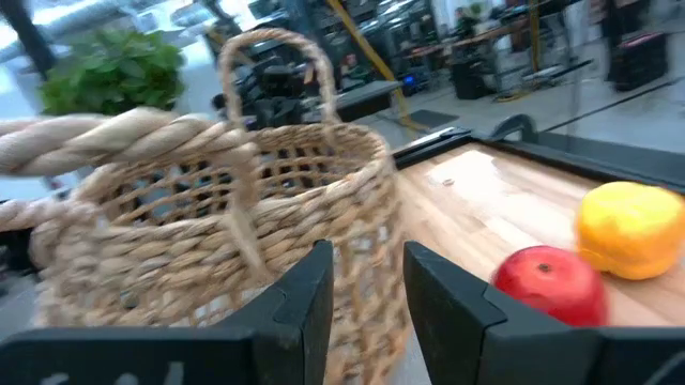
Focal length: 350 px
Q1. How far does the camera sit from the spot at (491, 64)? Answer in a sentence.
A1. The depth of the spot at (491, 64) is 477.5 cm.

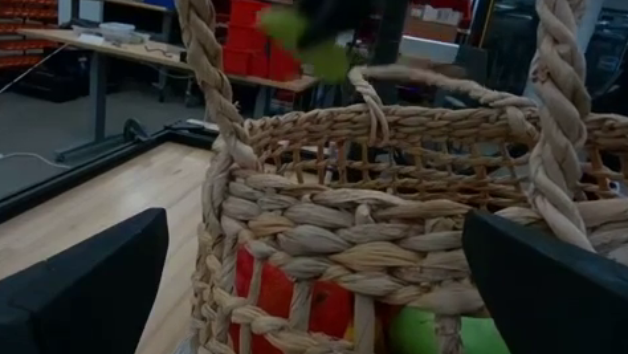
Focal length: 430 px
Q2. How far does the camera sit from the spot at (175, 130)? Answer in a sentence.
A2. The depth of the spot at (175, 130) is 80.4 cm.

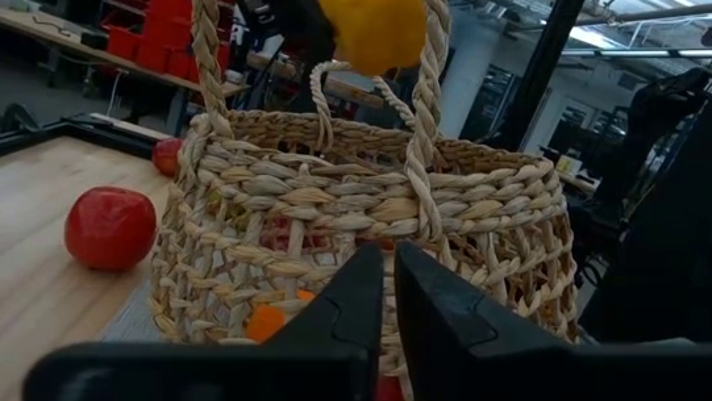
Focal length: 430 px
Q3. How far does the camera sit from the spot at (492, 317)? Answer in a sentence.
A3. The depth of the spot at (492, 317) is 6.7 cm.

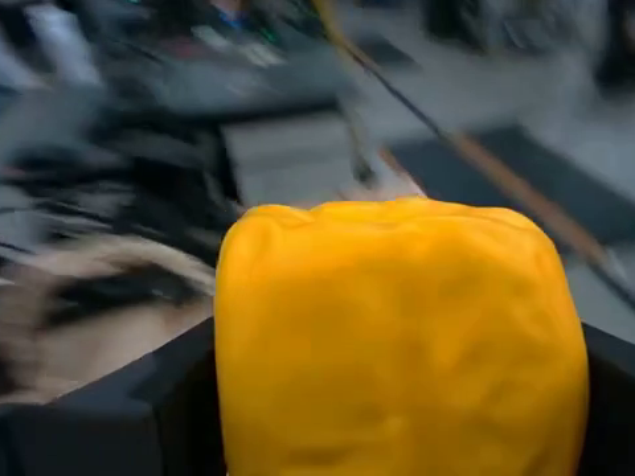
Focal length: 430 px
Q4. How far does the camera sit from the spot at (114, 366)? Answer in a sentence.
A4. The depth of the spot at (114, 366) is 55.0 cm.

